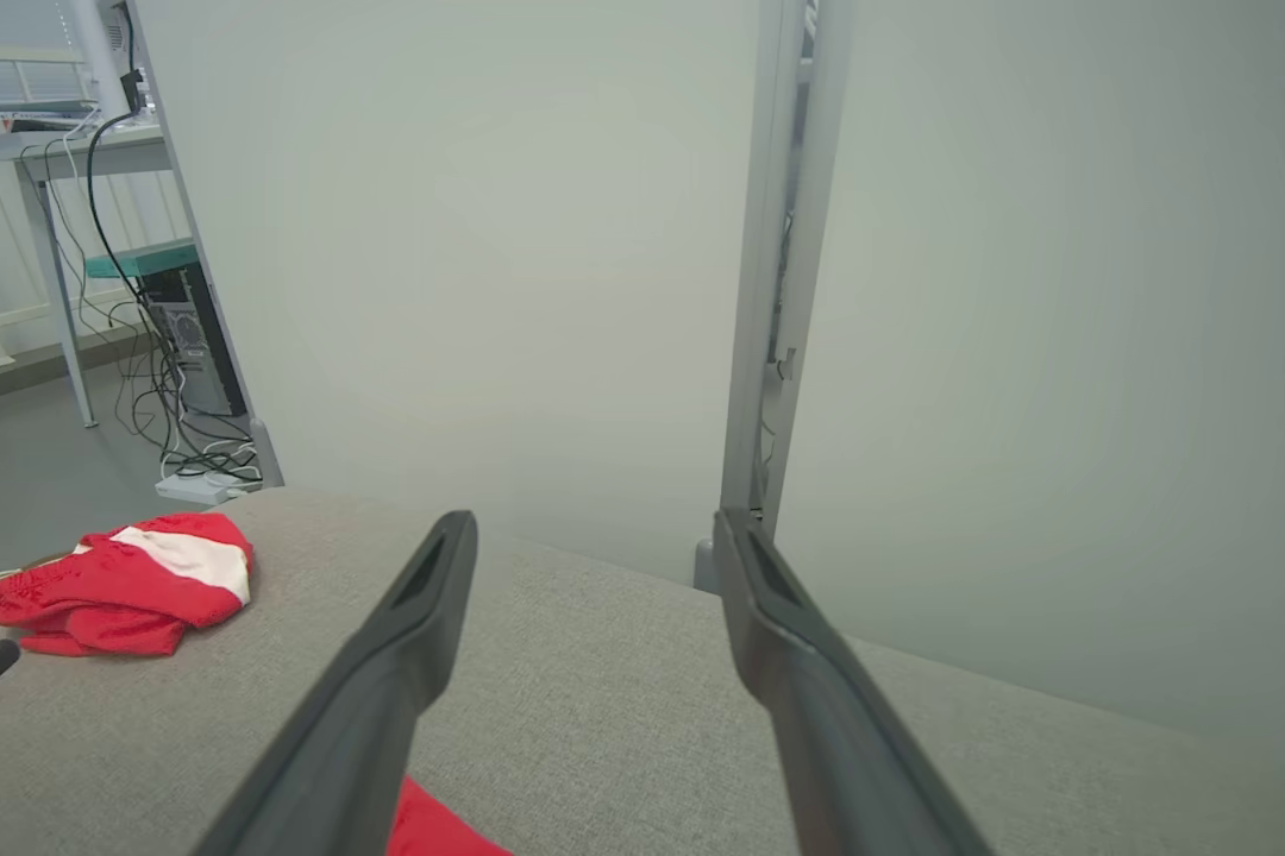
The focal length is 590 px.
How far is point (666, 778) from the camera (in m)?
0.323
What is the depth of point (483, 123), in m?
0.680
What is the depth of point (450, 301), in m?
0.810
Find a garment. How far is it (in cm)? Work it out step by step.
Position in the image: (151, 580)
Endpoints: (7, 625), (249, 564)
Size in the image = sqrt((249 - 7)^2 + (625 - 564)^2) = 250 px
Real size: about 17.8 cm
Depth = focal length * real size / size in the image = 590 * 17.8 / 250 = 42.0 cm
